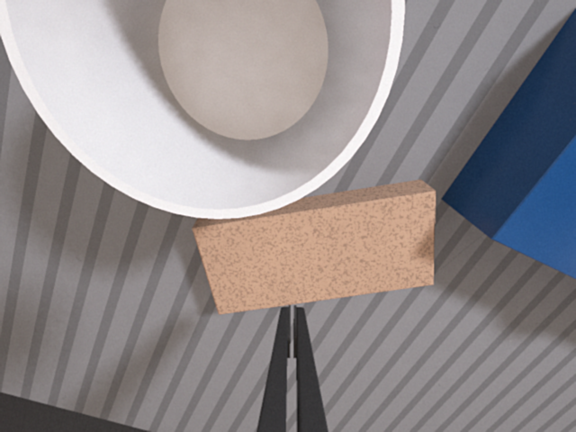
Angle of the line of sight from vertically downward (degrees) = 24°
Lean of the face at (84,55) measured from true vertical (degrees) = 1°
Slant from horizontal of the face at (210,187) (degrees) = 89°
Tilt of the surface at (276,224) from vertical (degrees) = 90°
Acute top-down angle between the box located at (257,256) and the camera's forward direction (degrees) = 83°
